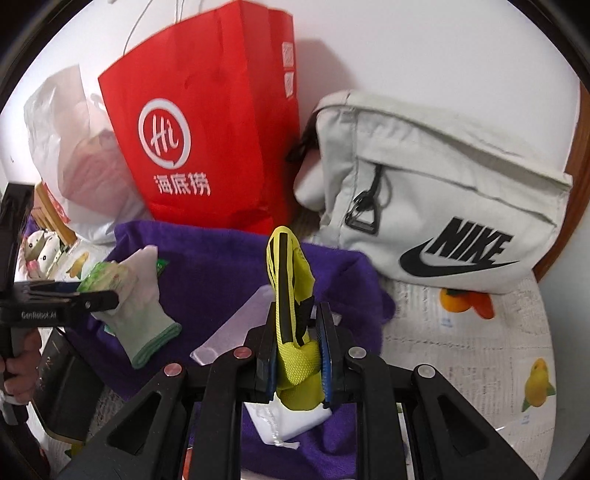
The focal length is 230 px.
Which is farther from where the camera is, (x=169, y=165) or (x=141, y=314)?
(x=169, y=165)

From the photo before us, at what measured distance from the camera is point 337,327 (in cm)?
9.8

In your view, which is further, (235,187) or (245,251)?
(245,251)

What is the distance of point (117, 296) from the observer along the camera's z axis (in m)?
0.162

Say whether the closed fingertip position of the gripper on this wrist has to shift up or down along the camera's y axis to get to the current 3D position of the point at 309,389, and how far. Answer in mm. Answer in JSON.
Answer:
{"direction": "down", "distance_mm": 24}

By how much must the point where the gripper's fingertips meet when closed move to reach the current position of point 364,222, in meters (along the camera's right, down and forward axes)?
(0.058, -0.062, 0.071)

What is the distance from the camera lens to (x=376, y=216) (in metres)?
0.193

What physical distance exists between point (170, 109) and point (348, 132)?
0.570 ft

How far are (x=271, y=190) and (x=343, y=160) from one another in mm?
81

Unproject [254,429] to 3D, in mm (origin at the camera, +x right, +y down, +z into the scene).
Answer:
(-36, 142, 137)

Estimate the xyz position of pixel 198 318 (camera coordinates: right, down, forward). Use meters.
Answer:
(-0.107, 0.070, 0.214)

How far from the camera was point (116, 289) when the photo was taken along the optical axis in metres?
0.174

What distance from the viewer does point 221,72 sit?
0.443ft

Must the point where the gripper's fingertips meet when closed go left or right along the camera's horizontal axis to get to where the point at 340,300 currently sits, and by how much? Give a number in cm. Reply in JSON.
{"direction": "right", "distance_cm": 3.5}

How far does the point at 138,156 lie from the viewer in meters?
0.220

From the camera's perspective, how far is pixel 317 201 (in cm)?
23.8

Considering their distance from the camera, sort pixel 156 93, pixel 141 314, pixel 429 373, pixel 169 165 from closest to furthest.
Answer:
pixel 429 373 < pixel 156 93 < pixel 141 314 < pixel 169 165

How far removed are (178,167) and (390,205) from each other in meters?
0.225

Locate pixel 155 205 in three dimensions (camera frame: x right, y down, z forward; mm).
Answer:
(-214, -68, 283)

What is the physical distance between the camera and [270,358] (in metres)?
0.076

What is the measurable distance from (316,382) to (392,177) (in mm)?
163

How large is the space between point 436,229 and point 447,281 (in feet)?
0.230

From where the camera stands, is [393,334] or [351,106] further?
[393,334]

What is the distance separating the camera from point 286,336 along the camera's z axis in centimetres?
8.6

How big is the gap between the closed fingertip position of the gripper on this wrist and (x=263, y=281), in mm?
118

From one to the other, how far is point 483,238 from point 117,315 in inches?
14.87

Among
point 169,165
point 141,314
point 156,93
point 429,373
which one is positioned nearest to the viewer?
point 429,373
